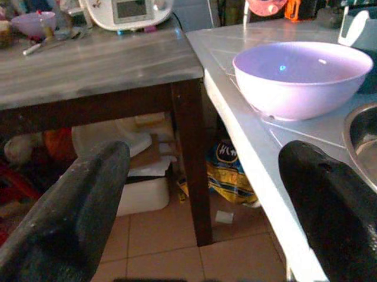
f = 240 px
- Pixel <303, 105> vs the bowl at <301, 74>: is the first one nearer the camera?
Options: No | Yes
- Yes
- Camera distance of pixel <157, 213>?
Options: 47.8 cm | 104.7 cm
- 104.7 cm
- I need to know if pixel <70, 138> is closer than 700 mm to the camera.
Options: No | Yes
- No
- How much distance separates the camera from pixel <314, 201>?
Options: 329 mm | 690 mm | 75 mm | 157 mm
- 75 mm
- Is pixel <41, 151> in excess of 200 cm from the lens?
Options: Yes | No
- No
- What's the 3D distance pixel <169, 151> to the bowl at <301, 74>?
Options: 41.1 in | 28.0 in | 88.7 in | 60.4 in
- 28.0 in
